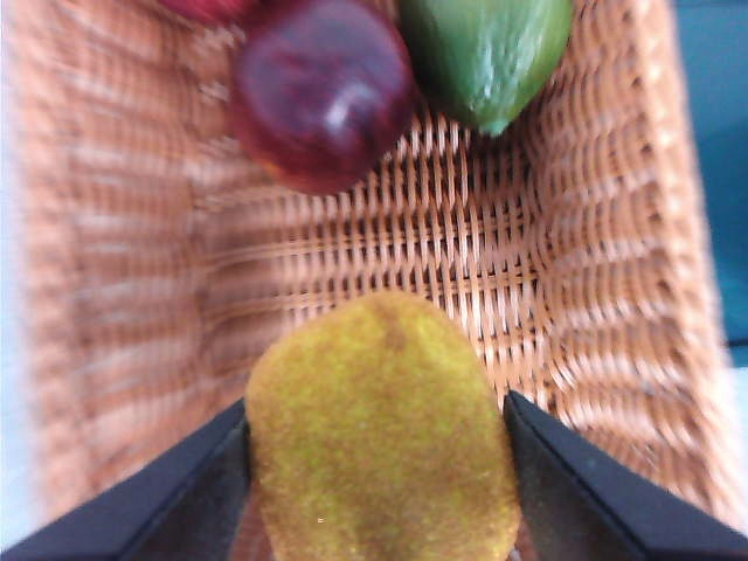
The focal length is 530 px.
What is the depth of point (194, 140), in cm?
21.1
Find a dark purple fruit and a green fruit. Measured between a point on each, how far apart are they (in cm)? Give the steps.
Dark purple fruit: at (323, 94), depth ~ 15.7 cm
Green fruit: at (485, 52), depth ~ 17.0 cm
Gap across the image ~ 5.4 cm
Depth gap = 17.0 - 15.7 = 1.3 cm
Total distance = sqrt(gap across the image**2 + depth gap**2) = sqrt(5.4**2 + 1.3**2) = 5.6 cm
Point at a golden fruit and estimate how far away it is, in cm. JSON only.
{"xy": [381, 433], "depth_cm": 10.1}
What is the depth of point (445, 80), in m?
0.179
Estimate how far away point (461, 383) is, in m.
0.106
